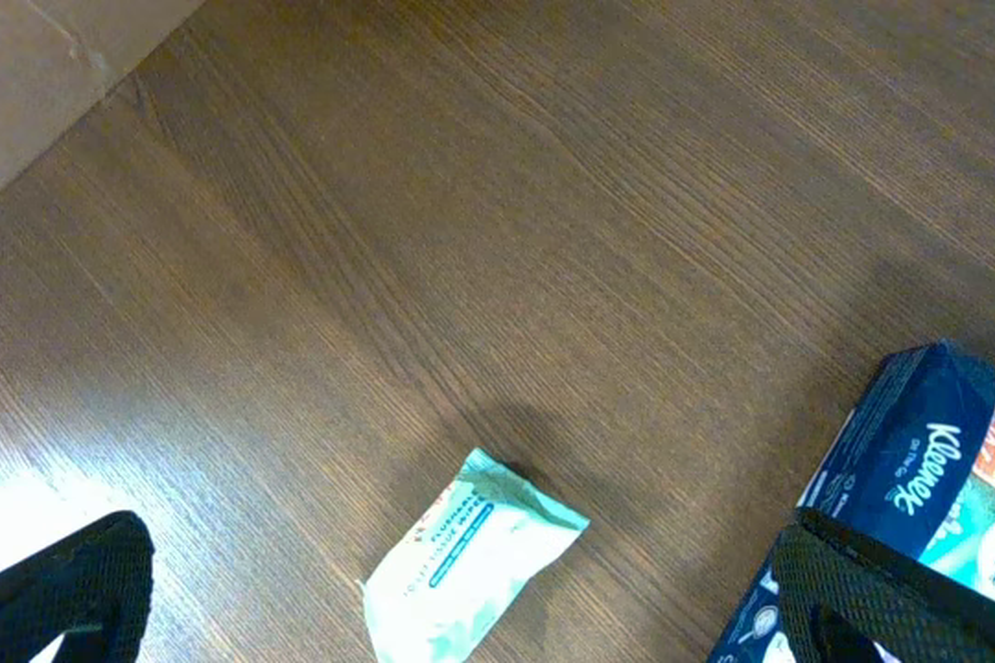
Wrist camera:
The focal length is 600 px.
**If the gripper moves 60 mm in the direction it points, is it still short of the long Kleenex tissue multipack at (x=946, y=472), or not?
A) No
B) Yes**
B

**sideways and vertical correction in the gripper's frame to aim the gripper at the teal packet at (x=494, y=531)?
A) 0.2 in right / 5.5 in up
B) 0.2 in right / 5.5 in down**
B

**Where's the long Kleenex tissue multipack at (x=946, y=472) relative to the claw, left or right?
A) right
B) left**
A

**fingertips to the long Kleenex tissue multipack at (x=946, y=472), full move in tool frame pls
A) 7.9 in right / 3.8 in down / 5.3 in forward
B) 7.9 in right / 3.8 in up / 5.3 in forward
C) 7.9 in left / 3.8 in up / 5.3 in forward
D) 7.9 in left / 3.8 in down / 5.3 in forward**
A

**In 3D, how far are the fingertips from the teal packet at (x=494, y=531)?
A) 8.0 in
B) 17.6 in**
A

